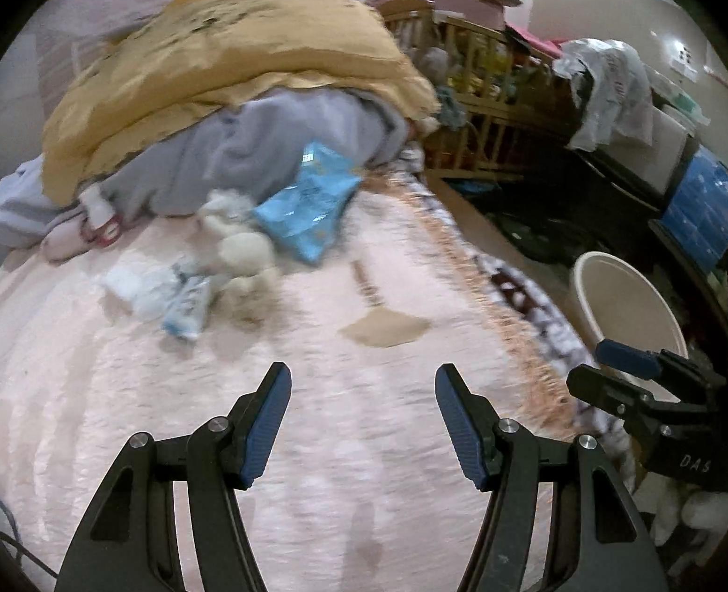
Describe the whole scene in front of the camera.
A bed with a pale pink cover fills most of the view, with a yellow blanket or quilt and a grey-blue one heaped at the far end. A shiny blue packet, a pale soft toy-like item, crumpled plastic and a small bottle lie on the bed. Dark gripper fingers with blue pads reach in from the bottom, another gripper shows at the right near a pale round bin, and a wooden railing stands in the background.
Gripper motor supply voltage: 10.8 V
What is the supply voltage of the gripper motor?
The gripper motor supply voltage is 10.8 V.
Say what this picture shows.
Black grippers with blue pads are held over and beside a pale pink bed that has a few scattered items and a pile of blankets on it.
Report the depth value at the blue wrapper located at (311, 210). Reply in plain English.
Its depth is about 27.7 cm.
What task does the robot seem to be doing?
Probably tidying items on a bed.
Camera-to-point (241, 530) range? Reply in plain English.
4.2 cm, roughly.
